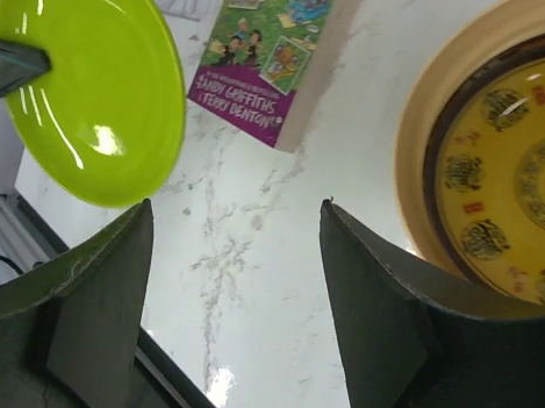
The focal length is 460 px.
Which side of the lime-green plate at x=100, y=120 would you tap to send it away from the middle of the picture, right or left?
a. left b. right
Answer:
b.
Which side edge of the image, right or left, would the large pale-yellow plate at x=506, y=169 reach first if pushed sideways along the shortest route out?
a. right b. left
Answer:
a.
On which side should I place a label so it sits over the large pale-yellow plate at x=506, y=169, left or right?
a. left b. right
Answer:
b.
